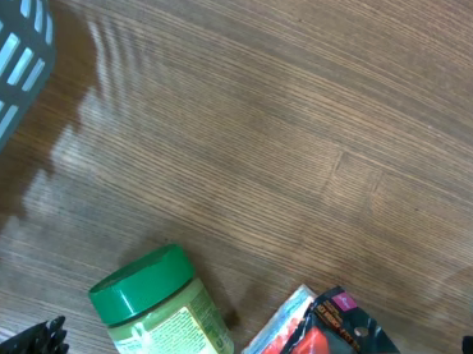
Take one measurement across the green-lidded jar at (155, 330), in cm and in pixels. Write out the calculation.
Physical size ~ 6.2 cm
Endpoints: (119, 351), (210, 300)
Size in the image = sqrt((210 - 119)**2 + (351 - 300)**2) = 104 px
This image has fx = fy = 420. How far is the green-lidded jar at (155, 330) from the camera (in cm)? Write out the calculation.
Distance = focal length * physical size / size in the image = 420 * 6.2 / 104 = 25.0 cm
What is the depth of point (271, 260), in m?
0.321
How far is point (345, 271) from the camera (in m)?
0.331
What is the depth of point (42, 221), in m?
0.293
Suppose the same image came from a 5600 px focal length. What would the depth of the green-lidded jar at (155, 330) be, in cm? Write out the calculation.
Distance = focal length * physical size / size in the image = 5600 * 6.2 / 104 = 333.8 cm
